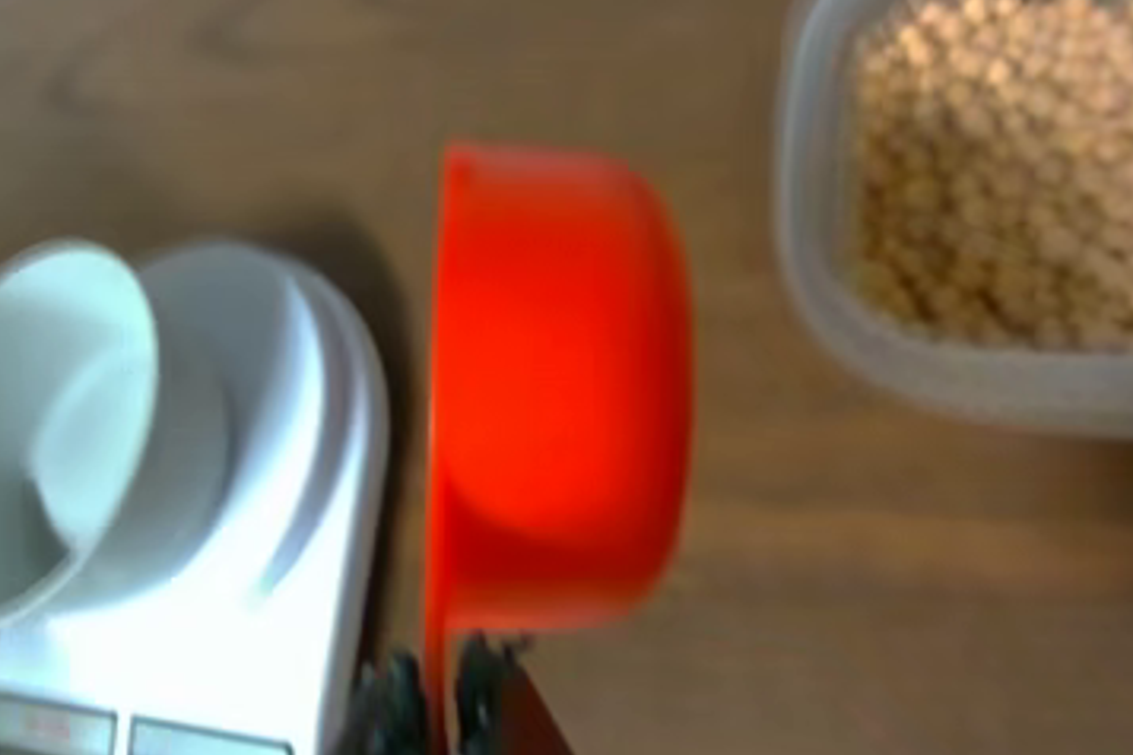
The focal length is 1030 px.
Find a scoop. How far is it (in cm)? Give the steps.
Pixel: (563, 321)
Edge pixels: (428, 441), (685, 449)
Span in the image = √((685 − 428)² + (449 − 441)²) = 257 px
True span ≈ 2.4 cm
Distance from the camera = focal length × true span ÷ span in the image = 1030 × 2.4 ÷ 257 = 9.6 cm
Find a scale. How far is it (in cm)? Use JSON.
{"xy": [160, 715], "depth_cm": 31.8}
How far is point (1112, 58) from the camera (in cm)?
21.2
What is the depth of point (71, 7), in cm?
56.2
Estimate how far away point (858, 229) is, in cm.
21.5
